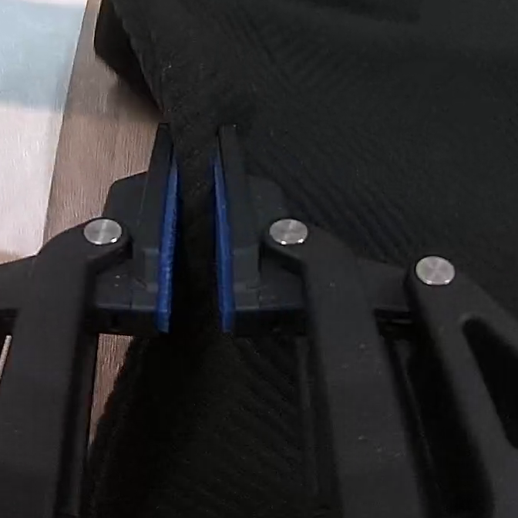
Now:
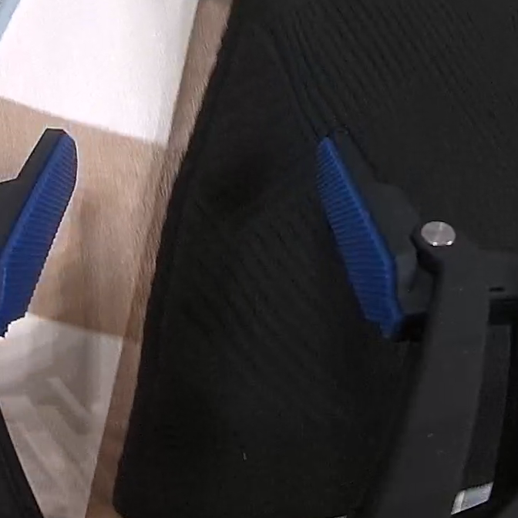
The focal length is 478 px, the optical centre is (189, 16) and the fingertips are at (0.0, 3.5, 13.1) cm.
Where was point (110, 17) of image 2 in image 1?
out of view
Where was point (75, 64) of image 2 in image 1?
out of view
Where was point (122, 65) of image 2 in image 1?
out of view
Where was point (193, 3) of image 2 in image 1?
[58, 119]
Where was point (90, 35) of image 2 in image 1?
out of view
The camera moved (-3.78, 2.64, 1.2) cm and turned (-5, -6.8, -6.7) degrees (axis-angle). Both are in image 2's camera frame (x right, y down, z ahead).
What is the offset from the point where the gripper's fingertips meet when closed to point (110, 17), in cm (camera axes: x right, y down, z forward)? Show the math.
Same point in image 1: out of view, so can't triangulate
Estimated depth ≈ 18.1 cm
Right of the camera = (x - centre x) * depth / focal length = (110 - 189) * 18.1 / 478 = -3.0 cm
Down from the camera = (y - centre y) * depth / focal length = (17 - 16) * 18.1 / 478 = 0.0 cm
From the fingertips = (right, down, depth) - fingertips = (-3.0, 0.0, 18.1) - (0.0, 3.5, 13.1) = (-3.0, -3.5, 5.0) cm
If I closed now, would that point be between the fingertips? no
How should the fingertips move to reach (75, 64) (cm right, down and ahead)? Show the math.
Same point in image 1: out of view, so can't triangulate
Estimated depth ≈ 16.6 cm
Right of the camera = (x - centre x) * depth / focal length = (75 - 189) * 16.6 / 478 = -4.0 cm
Down from the camera = (y - centre y) * depth / focal length = (64 - 16) * 16.6 / 478 = 1.7 cm
From the fingertips = (right, down, depth) - fingertips = (-4.0, 1.7, 16.6) - (0.0, 3.5, 13.1) = (-4.0, -1.8, 3.5) cm
If I closed now, would that point be between the fingertips? no
